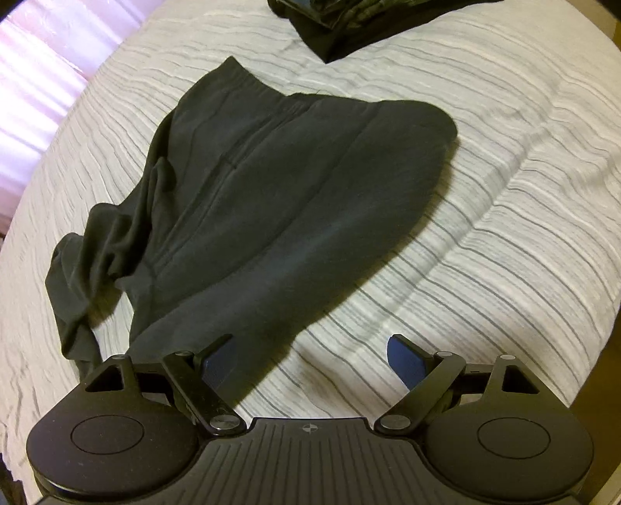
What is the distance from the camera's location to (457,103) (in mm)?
207

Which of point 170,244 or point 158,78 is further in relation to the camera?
point 158,78

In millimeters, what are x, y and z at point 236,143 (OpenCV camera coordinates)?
(-69, -129, 276)

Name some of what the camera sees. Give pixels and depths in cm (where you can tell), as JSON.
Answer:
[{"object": "dark trousers", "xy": [280, 186], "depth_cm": 22.8}, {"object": "pale curtain", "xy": [35, 78]}]

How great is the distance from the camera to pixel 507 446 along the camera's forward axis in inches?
1.51

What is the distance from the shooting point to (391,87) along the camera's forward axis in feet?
0.778

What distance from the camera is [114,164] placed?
39.5cm

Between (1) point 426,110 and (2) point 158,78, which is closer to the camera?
(1) point 426,110

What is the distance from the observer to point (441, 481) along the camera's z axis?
35 millimetres

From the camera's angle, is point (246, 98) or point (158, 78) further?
point (158, 78)

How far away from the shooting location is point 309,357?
0.204 metres

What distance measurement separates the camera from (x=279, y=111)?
27.1 centimetres

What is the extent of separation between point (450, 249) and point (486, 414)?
15.6 cm

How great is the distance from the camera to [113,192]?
1.217 ft

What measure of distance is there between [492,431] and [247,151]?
0.285 meters

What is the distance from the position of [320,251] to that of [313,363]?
8.3cm

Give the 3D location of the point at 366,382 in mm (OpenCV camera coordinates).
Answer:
(47, 84, 186)

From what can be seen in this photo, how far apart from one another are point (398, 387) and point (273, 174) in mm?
196
